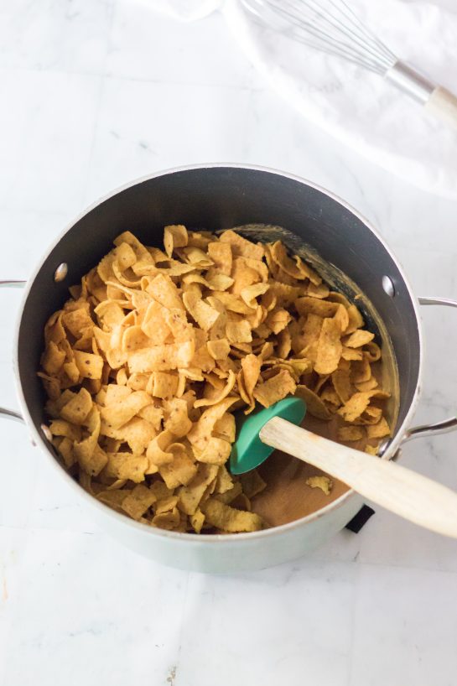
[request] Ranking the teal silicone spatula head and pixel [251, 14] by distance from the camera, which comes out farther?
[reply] Pixel [251, 14]
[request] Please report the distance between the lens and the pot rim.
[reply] Around 66.2 centimeters
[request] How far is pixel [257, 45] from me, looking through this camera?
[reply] Around 91.9 centimeters
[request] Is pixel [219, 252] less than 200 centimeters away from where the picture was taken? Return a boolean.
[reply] True
